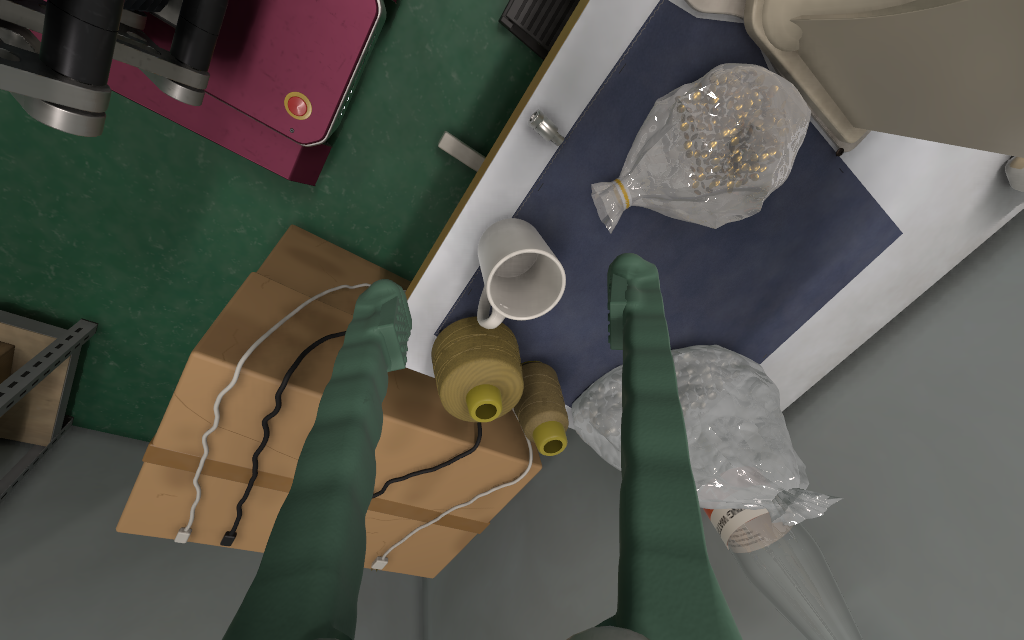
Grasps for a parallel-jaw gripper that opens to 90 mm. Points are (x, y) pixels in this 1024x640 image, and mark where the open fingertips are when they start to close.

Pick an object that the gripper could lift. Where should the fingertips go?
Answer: [[481, 290], [560, 253]]

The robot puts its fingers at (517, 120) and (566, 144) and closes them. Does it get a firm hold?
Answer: Yes

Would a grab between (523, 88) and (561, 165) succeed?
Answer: Yes

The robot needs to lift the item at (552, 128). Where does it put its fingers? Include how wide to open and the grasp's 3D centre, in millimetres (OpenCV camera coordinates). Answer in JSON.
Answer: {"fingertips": [[533, 144], [557, 111]], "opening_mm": 38, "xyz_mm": [34, -194, 418]}

